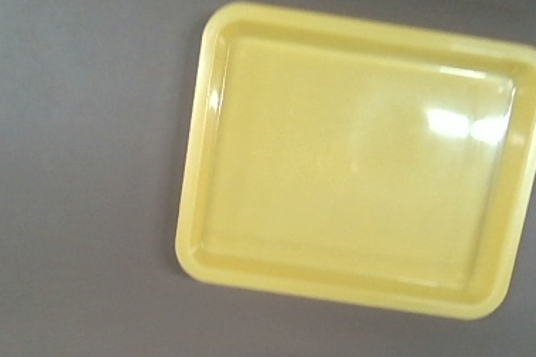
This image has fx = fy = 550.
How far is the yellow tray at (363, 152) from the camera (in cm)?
53.1
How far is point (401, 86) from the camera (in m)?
0.538
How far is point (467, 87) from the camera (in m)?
0.537
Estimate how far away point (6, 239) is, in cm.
57.4
